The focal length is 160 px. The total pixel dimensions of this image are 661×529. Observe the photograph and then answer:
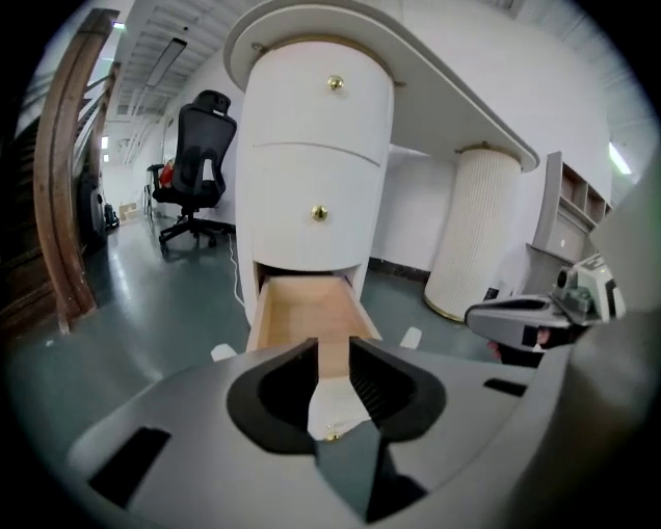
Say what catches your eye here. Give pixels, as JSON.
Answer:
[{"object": "small brass knob", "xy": [333, 433]}]

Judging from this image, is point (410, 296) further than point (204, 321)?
Yes

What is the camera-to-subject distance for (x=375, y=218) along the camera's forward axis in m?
0.36

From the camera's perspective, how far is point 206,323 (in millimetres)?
446

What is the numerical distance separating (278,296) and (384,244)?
0.73m

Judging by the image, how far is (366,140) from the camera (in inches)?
9.37

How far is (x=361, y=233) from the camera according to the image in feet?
1.07

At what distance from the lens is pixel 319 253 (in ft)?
0.96

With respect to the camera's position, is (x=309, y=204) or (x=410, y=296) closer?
(x=309, y=204)

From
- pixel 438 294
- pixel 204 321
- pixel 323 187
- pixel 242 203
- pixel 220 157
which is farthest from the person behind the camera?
pixel 220 157

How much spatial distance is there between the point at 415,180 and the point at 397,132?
0.32 metres

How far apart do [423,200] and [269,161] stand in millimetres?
840

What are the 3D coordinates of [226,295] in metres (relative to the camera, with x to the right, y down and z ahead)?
(-0.453, 0.136, 0.600)

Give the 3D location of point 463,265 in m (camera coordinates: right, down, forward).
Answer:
(0.539, 0.005, 0.526)

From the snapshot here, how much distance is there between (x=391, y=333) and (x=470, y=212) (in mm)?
564

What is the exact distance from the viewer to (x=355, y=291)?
0.42 m

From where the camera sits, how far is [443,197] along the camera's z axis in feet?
2.33

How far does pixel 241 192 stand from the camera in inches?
10.82
